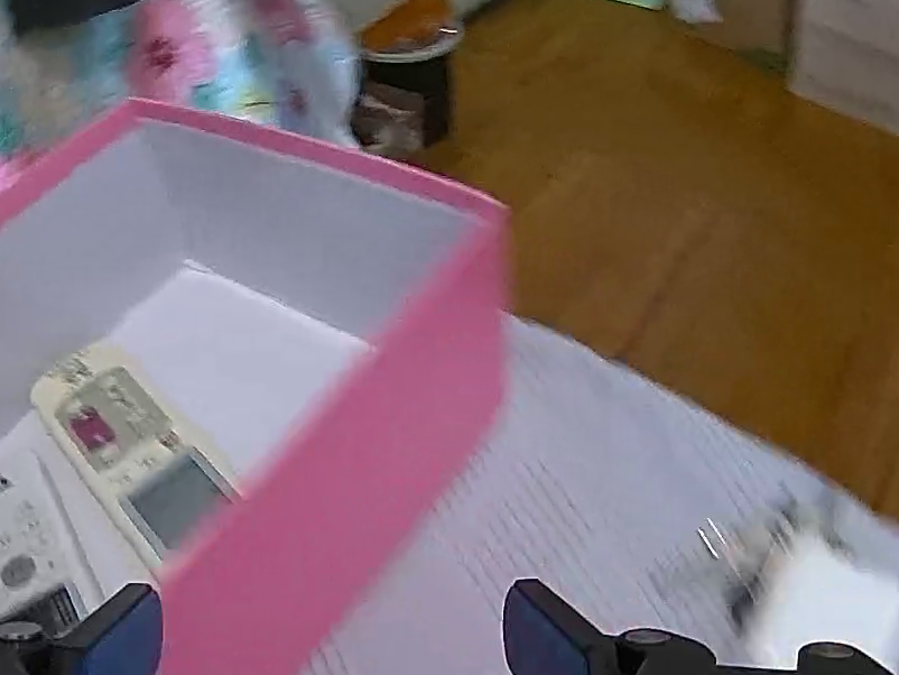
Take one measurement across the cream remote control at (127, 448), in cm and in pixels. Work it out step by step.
Real size ≈ 5.0 cm
Endpoints: (87, 481), (174, 411)
Size in the image = √((174 − 87)² + (481 − 411)²) = 112 px
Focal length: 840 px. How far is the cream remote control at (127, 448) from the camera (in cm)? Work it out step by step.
Depth = focal length × real size ÷ size in the image = 840 × 5.0 ÷ 112 = 37.5 cm
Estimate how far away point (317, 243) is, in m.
0.372
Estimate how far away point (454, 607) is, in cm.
31.3
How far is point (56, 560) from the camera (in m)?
0.331
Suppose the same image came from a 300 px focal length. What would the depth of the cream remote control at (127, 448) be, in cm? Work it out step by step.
Depth = focal length × real size ÷ size in the image = 300 × 5.0 ÷ 112 = 13.4 cm
